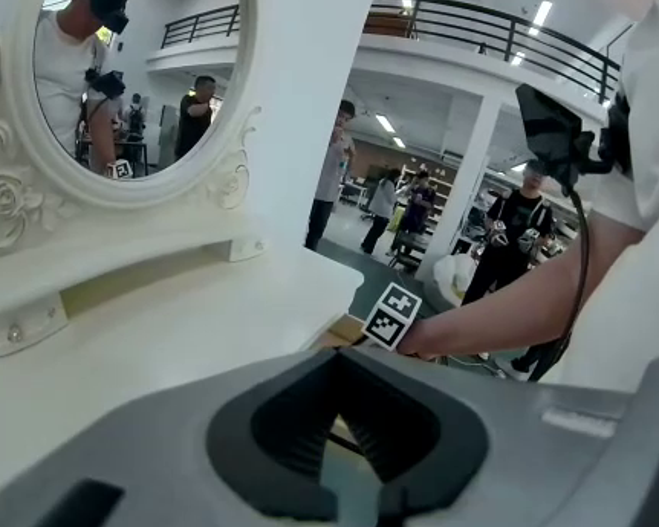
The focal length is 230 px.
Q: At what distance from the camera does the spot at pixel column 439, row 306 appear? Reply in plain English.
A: The depth of the spot at pixel column 439, row 306 is 8.0 feet.
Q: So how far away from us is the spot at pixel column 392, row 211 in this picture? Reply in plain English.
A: From the viewpoint of this photo, the spot at pixel column 392, row 211 is 13.4 feet away.
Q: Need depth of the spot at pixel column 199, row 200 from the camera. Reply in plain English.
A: The distance from the camera to the spot at pixel column 199, row 200 is 1.7 feet.
